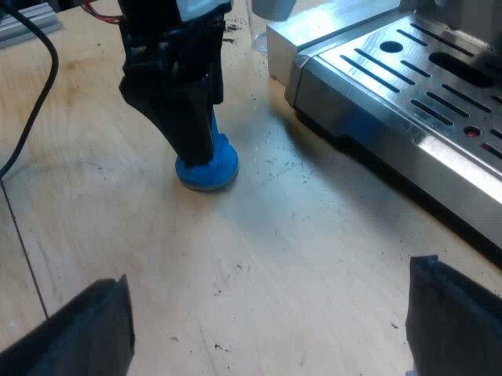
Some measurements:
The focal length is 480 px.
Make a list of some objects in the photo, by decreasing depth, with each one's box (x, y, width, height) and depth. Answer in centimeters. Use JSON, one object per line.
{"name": "clear glass cup", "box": [246, 0, 87, 52], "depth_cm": 49.3}
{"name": "silver espresso machine", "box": [267, 0, 235, 248], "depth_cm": 35.4}

